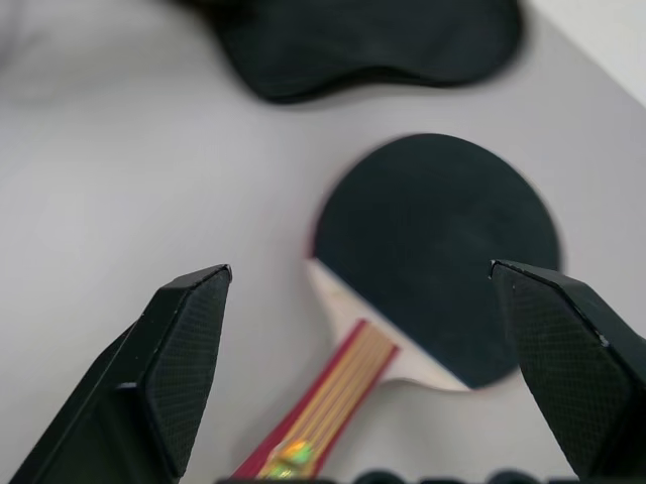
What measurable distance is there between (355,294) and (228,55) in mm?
204

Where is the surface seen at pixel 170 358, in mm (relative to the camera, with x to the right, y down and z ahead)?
(-26, 20, 68)

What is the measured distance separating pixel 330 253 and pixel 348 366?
0.204 ft

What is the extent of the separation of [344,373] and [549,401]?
100mm

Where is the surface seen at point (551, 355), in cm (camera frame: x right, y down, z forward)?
(4.6, 2.3, 7.8)

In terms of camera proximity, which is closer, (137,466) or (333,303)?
(137,466)

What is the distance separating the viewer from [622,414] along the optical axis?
6.1 cm

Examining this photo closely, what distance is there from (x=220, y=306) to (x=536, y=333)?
7.3 centimetres

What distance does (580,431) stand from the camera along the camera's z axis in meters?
0.070

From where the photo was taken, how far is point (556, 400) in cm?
7.7

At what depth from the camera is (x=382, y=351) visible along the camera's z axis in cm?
17.6

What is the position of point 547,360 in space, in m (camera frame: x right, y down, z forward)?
(0.047, 0.024, 0.080)

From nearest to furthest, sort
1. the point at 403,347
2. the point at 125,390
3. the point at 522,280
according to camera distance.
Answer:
the point at 125,390 < the point at 522,280 < the point at 403,347

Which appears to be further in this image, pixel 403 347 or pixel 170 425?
pixel 403 347

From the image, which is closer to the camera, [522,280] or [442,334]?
[522,280]

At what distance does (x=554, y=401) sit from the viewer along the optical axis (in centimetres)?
7.7

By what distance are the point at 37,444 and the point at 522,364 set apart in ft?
0.308

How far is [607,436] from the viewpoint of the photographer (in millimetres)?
64

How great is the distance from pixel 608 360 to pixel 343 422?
0.119 m

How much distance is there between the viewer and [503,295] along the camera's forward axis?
102 millimetres

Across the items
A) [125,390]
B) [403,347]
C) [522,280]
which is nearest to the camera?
[125,390]

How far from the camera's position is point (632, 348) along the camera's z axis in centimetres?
6.3

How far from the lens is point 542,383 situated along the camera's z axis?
82 millimetres
